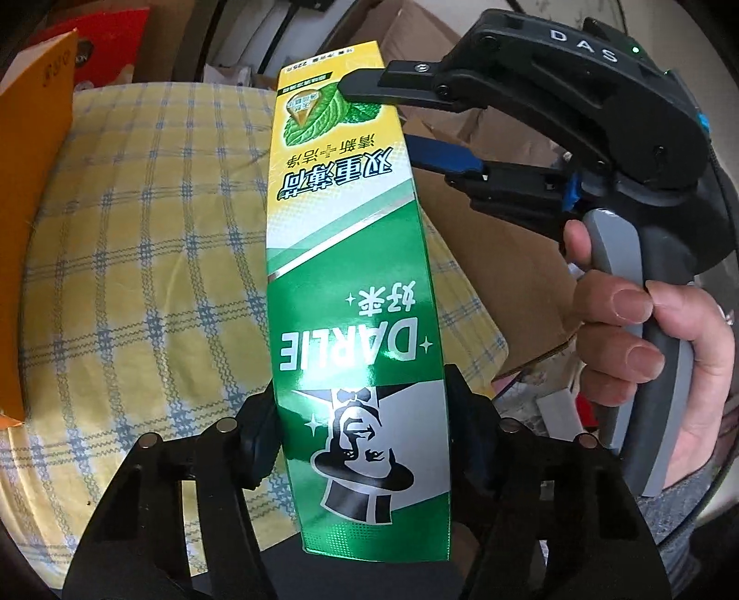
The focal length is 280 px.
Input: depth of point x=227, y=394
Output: Roughly 0.115 meters
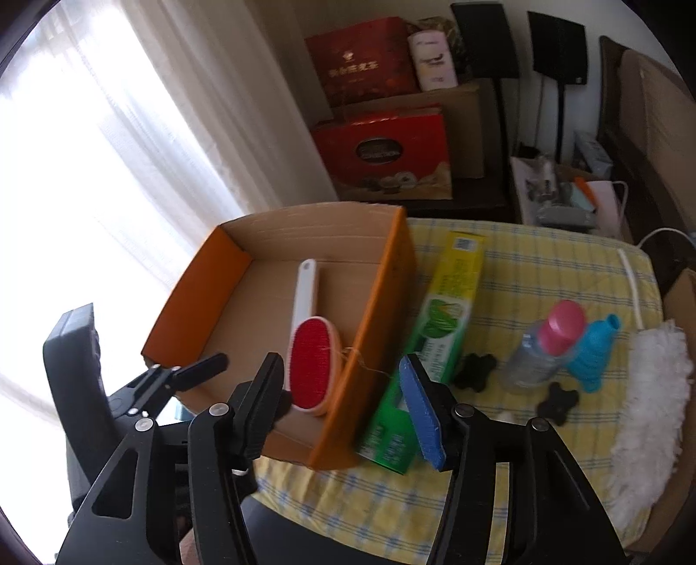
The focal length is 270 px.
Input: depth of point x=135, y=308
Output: Roughly 0.390 meters
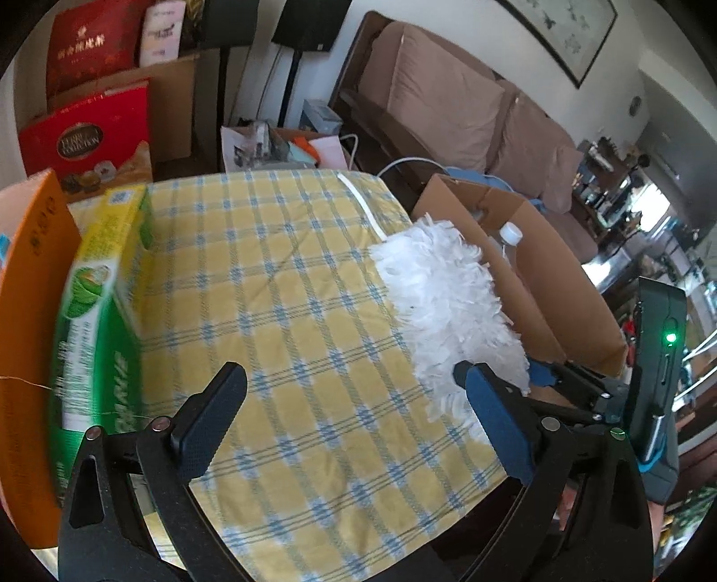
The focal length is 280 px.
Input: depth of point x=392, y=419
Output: Roughly 0.185 meters
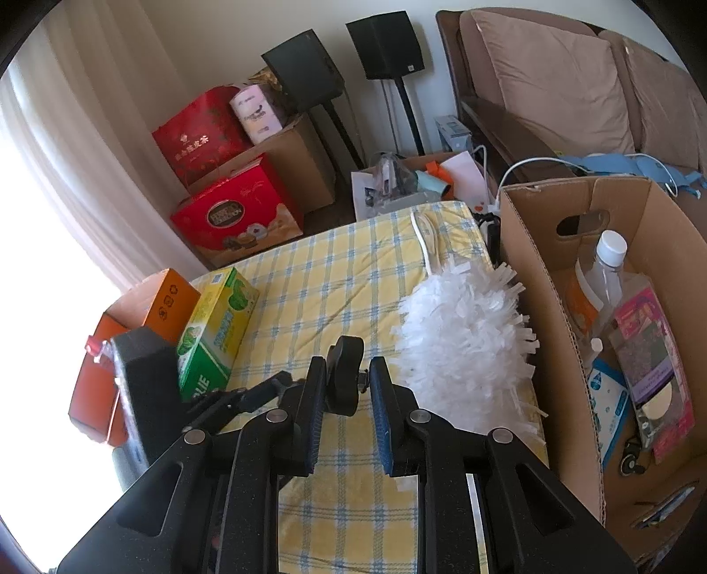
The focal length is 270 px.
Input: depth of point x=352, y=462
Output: Roughly 0.186 meters
